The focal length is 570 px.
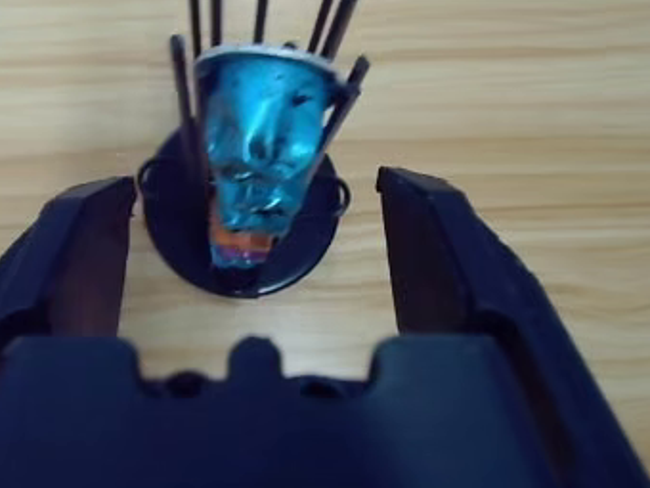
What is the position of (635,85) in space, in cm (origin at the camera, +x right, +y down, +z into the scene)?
(19.5, -10.1, 37.9)

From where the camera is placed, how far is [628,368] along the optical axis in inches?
13.54

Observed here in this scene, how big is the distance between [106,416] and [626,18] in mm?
431

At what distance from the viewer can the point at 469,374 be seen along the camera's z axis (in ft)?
0.20

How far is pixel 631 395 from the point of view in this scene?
1.121 feet

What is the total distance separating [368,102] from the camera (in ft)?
1.13

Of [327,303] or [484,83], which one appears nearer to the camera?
[327,303]

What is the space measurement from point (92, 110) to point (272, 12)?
0.411ft

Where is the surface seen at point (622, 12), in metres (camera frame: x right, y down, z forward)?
(0.193, -0.152, 0.388)

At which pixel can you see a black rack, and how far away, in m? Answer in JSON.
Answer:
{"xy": [182, 234], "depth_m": 0.301}

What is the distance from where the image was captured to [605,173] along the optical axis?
364 mm

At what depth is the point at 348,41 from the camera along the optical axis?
349mm

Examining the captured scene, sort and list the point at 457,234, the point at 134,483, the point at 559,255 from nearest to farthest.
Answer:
the point at 134,483 → the point at 457,234 → the point at 559,255

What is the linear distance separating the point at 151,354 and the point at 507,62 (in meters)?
0.28

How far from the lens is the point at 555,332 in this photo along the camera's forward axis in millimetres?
78

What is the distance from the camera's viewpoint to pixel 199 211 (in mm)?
304

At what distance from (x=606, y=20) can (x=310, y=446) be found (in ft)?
1.36

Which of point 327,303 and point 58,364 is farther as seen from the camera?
point 327,303

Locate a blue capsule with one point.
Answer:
[266, 136]
